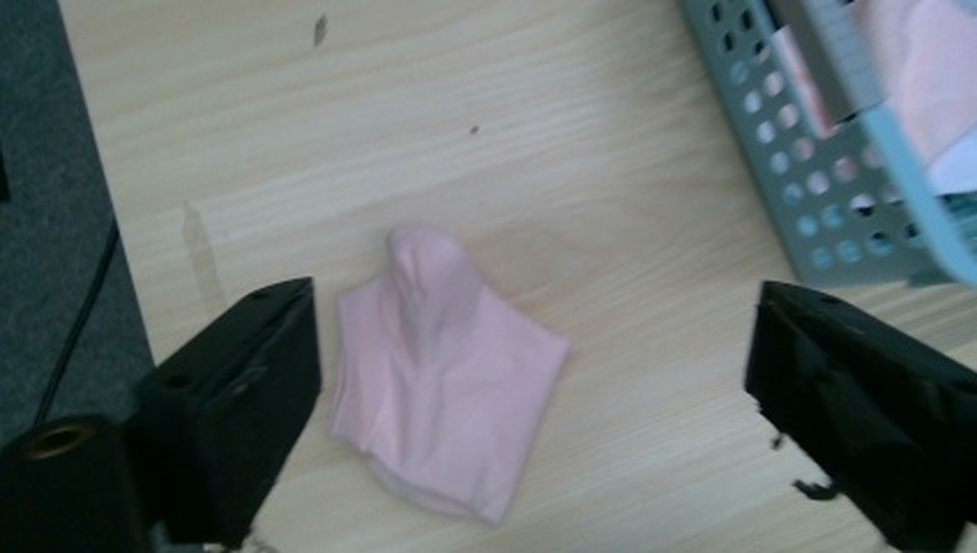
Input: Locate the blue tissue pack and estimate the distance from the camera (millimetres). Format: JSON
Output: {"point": null, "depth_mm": null}
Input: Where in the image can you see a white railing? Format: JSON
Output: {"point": null}
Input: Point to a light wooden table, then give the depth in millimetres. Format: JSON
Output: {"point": [554, 148], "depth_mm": 238}
